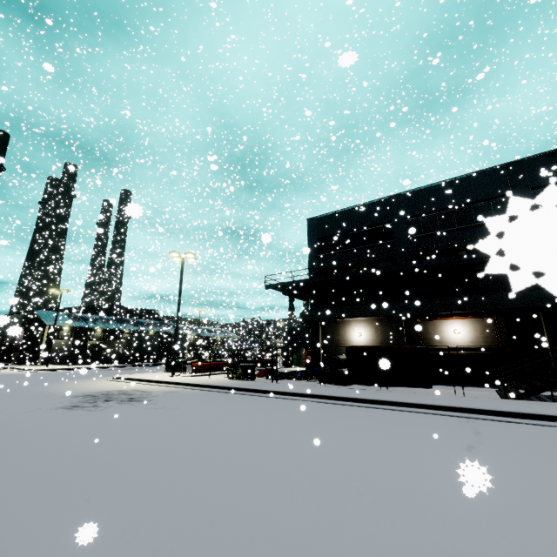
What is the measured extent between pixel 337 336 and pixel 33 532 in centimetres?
2256

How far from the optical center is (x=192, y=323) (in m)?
77.4

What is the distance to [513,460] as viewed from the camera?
5648mm

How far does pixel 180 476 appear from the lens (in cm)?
498

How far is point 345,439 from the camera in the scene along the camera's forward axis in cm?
706

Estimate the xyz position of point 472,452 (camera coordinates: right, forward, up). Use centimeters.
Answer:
(427, 614, -383)

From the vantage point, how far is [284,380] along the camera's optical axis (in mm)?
19781

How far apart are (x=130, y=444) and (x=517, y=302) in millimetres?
21273

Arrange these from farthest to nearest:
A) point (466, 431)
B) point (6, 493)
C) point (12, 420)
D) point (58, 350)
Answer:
point (58, 350)
point (12, 420)
point (466, 431)
point (6, 493)

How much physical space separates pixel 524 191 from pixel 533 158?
8.23 feet

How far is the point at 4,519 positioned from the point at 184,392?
12.0 metres

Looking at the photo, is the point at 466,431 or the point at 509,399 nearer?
the point at 466,431

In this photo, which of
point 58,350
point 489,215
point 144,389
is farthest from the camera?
point 58,350

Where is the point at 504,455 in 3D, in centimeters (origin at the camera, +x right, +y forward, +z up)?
(481, 594, -378)

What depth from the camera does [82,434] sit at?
7527mm

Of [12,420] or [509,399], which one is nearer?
[12,420]

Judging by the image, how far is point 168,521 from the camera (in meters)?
3.65

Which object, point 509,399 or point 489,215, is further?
point 489,215

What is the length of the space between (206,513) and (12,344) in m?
57.9

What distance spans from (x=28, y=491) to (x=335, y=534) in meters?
4.84

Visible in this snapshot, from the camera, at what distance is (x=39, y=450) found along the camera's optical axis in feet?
20.8

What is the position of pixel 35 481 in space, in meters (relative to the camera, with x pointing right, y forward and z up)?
(-4.18, 4.79, -3.49)

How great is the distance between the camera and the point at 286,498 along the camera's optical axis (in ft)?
13.8
